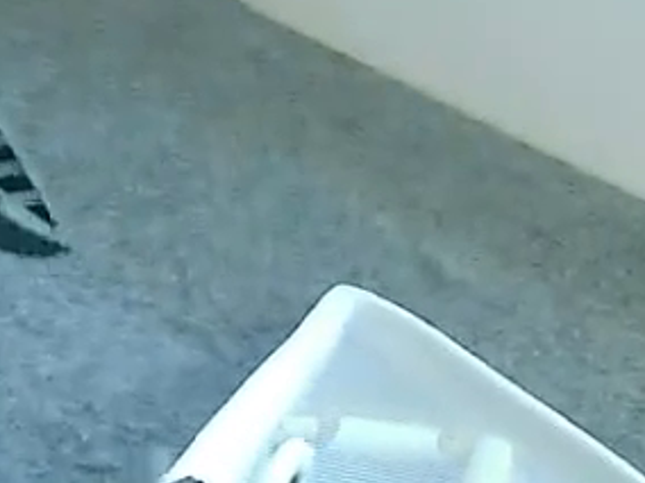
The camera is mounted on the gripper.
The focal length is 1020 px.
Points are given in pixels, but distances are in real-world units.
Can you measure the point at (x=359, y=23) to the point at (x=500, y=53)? Roughly 83 millimeters.
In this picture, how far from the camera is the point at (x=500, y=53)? Roughly 540 millimeters.
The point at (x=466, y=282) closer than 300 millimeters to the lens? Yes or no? No.
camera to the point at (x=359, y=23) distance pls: Roughly 575 millimeters.
